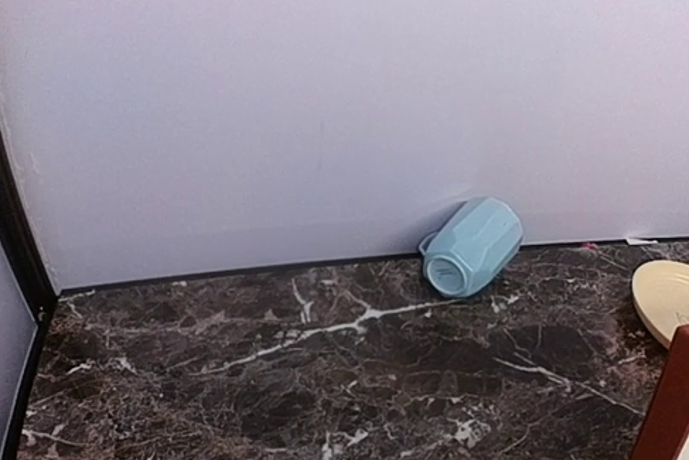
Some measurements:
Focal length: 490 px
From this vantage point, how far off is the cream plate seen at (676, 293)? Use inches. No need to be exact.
roughly 23 in
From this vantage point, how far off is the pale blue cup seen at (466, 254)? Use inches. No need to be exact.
roughly 19 in
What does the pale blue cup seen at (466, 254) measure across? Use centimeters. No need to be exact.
roughly 8 cm
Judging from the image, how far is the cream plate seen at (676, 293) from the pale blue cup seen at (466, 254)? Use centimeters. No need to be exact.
roughly 31 cm
